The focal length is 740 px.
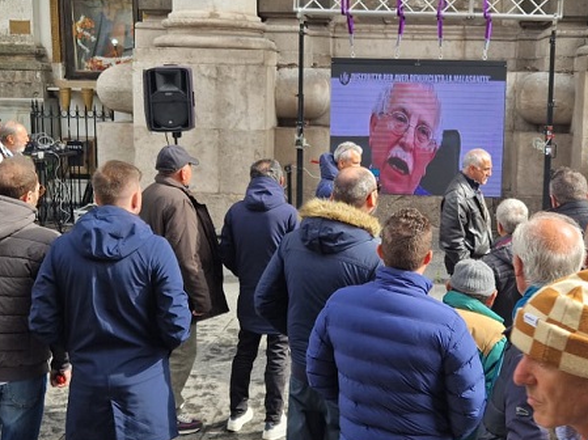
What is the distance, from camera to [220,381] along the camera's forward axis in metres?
5.43

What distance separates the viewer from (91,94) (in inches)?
533

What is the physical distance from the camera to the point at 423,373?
2.37 m

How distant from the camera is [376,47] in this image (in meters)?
9.55

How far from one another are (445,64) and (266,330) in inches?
190

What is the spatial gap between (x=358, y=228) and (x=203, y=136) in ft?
17.5

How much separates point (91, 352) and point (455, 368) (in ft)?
4.71

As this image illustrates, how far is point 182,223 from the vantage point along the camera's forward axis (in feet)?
14.3

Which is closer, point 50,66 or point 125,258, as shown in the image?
point 125,258

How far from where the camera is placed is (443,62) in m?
7.98

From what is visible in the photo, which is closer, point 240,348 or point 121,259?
point 121,259

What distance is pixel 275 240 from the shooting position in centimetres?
435

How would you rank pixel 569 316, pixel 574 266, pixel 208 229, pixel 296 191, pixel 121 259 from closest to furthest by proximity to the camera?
pixel 569 316 → pixel 574 266 → pixel 121 259 → pixel 208 229 → pixel 296 191

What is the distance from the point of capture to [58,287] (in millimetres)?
3008

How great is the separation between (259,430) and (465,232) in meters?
1.90

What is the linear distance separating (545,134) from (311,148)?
286 cm

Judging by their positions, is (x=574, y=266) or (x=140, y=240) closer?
(x=574, y=266)

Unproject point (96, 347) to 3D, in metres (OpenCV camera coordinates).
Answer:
(-0.75, 0.49, 2.98)

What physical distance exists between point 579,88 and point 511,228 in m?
5.12

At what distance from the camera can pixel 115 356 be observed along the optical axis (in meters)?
2.98

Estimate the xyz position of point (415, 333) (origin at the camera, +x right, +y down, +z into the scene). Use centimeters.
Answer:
(39, 36, 235)

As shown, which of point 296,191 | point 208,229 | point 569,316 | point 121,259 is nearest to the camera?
point 569,316

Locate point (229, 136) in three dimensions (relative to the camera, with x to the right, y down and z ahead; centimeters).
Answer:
(-70, -94, 834)
